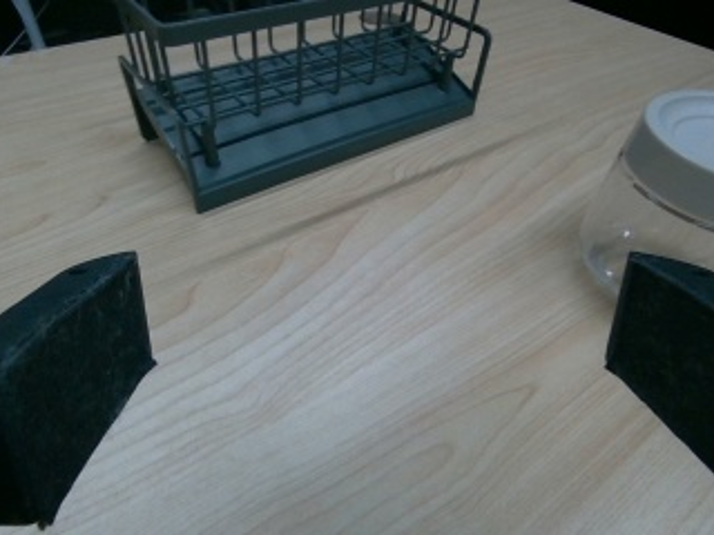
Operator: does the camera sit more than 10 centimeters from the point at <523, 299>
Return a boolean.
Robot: True
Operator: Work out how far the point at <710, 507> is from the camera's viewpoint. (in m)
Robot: Approximately 0.18 meters.
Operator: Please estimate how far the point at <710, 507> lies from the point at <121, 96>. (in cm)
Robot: 43 centimeters
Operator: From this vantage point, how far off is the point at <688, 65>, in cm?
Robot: It's roughly 48 centimeters from the lens.
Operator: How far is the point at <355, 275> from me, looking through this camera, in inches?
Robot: 10 inches from the camera.
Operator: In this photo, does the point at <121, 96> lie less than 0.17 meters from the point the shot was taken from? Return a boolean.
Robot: False
